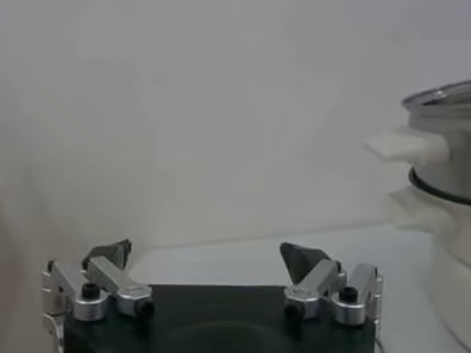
I need the length of the handle at (409, 145). Roughly is fine. Tell me briefly. It measures roughly 7 cm.
